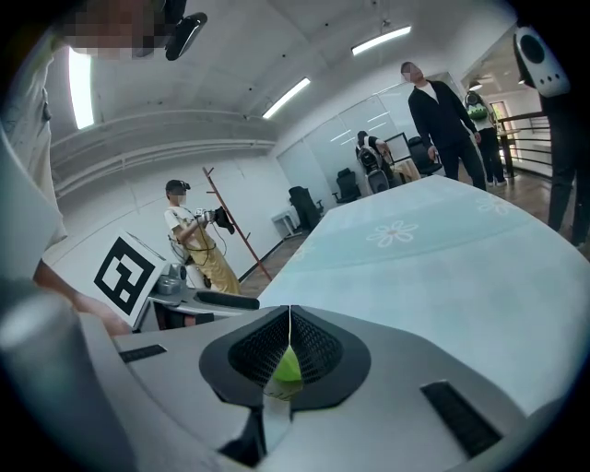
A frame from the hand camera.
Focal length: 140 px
distance camera the point at column 169, row 246 Approximately 1.81 m.
distance camera the point at column 259, row 178 Approximately 3.61 m.
distance camera the point at column 280, row 108 Approximately 3.25 m.
distance camera the point at column 253, row 166 Approximately 3.53 m.
distance camera the point at column 403, row 199 Approximately 0.54 m.
distance camera the point at column 293, row 150 Approximately 3.78 m.
I want to know how far the point at column 402, row 126 is from the camera. 2.23 m or so.
So how far is the point at column 169, row 246 from the point at column 280, row 108? Looks like 4.51 m.
